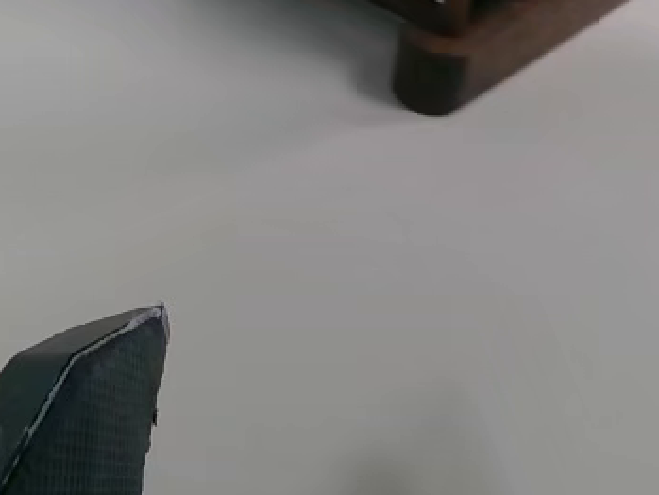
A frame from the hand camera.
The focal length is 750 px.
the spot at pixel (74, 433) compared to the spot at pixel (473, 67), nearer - The spot at pixel (74, 433)
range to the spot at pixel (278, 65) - 224 mm
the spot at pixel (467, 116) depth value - 216 mm
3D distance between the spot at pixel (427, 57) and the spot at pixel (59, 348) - 151 mm
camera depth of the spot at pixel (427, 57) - 206 mm
